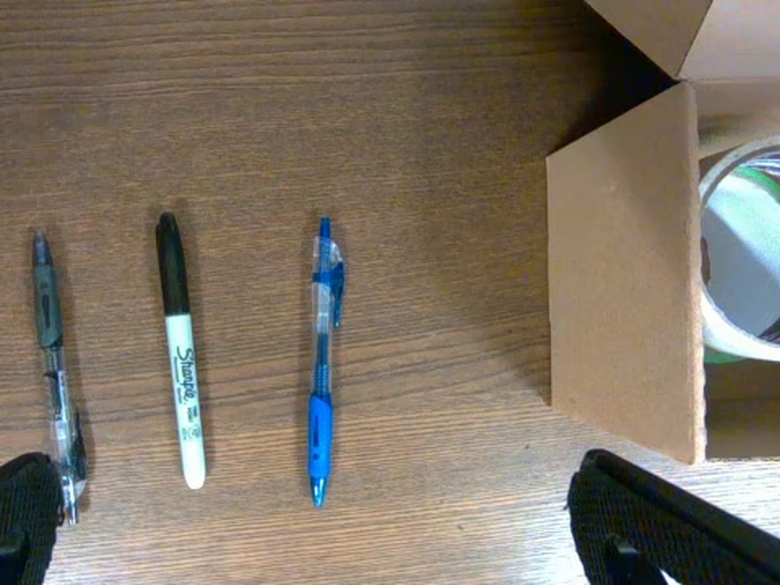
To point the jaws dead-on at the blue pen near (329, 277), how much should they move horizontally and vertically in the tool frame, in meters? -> right: 0.003 meters, down: 0.037 meters
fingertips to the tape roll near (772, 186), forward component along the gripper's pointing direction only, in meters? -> approximately 0.157 meters
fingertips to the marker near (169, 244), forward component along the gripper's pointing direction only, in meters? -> approximately 0.173 meters
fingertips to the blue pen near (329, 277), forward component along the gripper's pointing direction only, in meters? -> approximately 0.171 meters
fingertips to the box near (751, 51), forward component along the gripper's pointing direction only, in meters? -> approximately 0.129 meters
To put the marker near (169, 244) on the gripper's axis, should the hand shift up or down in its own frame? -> down
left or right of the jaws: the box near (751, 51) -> right
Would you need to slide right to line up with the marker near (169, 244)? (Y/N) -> N
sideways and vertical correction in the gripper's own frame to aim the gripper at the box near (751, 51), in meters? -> right: 0.148 meters, up: 0.068 meters
